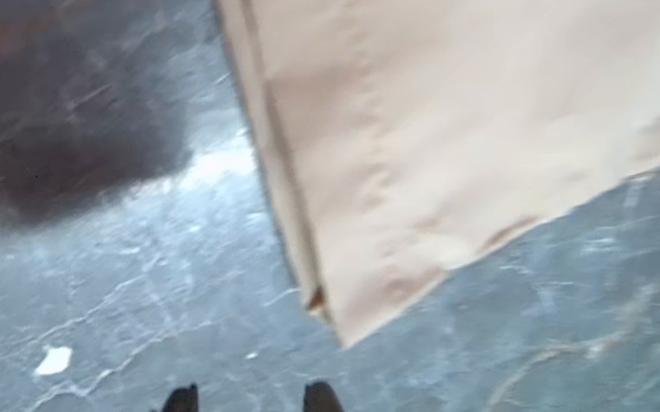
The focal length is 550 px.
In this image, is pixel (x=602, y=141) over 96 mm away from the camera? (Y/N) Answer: Y
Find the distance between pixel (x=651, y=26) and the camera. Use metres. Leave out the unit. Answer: 0.17
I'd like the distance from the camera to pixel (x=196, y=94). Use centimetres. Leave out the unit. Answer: 12
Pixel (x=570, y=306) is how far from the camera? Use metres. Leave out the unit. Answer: 0.22
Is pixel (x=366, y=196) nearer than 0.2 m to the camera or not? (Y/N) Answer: Y
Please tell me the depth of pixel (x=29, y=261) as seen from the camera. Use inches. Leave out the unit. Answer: 5
